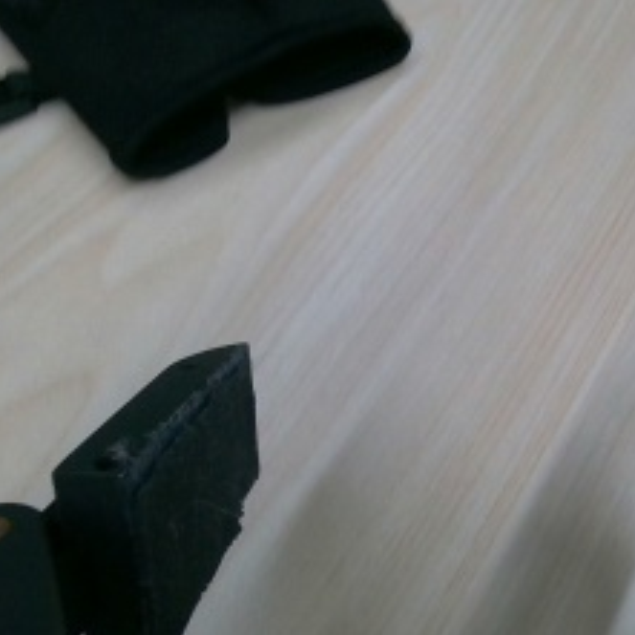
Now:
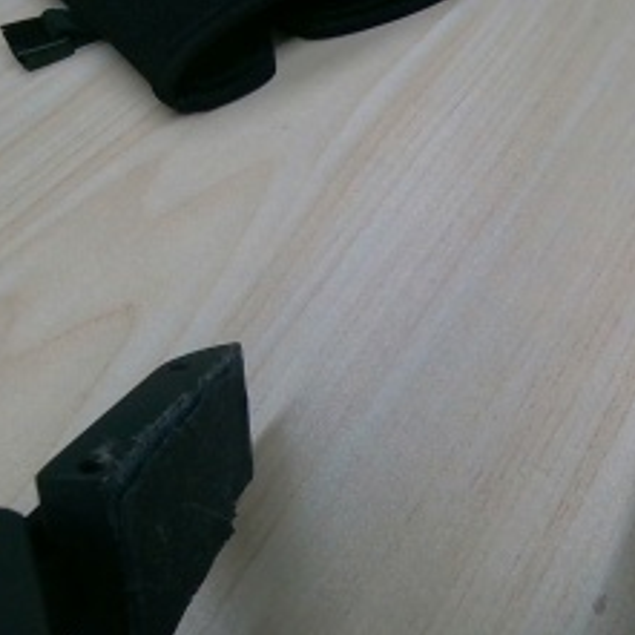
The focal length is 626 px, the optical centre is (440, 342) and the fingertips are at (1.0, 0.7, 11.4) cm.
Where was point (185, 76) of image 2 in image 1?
[144, 146]
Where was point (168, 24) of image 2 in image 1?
[134, 98]
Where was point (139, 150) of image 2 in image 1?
[97, 218]
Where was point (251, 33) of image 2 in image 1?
[208, 106]
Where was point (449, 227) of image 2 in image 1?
[392, 289]
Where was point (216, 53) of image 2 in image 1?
[173, 124]
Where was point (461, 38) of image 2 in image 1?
[404, 112]
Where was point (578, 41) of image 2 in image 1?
[513, 119]
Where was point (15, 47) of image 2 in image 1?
out of view
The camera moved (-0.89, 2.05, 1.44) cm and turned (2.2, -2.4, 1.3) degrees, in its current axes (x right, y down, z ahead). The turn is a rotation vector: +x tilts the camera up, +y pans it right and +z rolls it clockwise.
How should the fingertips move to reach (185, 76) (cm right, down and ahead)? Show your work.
Same point in image 1: (144, 146)
Lens distortion: small
With the camera's turn undone = (144, 146) rotated by (-2.2, 2.4, -1.3) degrees = (175, 182)
Shift in y = 182 - 76 = 106 px
Pixels from centre = 182 - 342 = -160 px
Depth = (focal length * move down - pixels from centre * move ahead) / shift = (626 * 2.05 - (-160) * 1.44) / 106 = (1283.3 - (-230.4)) / 106 = 1513.7 / 106 = 14.3 cm
Right of the camera = (x - centre x) * depth / focal length = (185 - 440) * 14.3 / 626 = -5.8 cm
Down from the camera = (y - centre y) * depth / focal length = (76 - 342) * 14.3 / 626 = -6.1 cm
From the fingertips = (right, down, depth) - fingertips = (-5.8, -6.1, 14.3) - (1.0, 0.7, 11.4) = (-6.8, -6.8, 2.9) cm
Between the fingers? no
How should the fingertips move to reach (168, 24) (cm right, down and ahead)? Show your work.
Same point in image 1: (134, 98)
Lens distortion: small
With the camera's turn undone = (134, 98) rotated by (-2.2, 2.4, -1.3) degrees = (165, 136)
Shift in y = 136 - 24 = 112 px
Pixels from centre = 136 - 342 = -206 px
Depth = (focal length * move down - pixels from centre * move ahead) / shift = (626 * 2.05 - (-206) * 1.44) / 112 = (1283.3 - (-296.64)) / 112 = 1579.94 / 112 = 14.1 cm
Right of the camera = (x - centre x) * depth / focal length = (168 - 440) * 14.1 / 626 = -6.1 cm
Down from the camera = (y - centre y) * depth / focal length = (24 - 342) * 14.1 / 626 = -7.2 cm
From the fingertips = (right, down, depth) - fingertips = (-6.1, -7.2, 14.1) - (1.0, 0.7, 11.4) = (-7.1, -7.9, 2.7) cm
Between the fingers? no
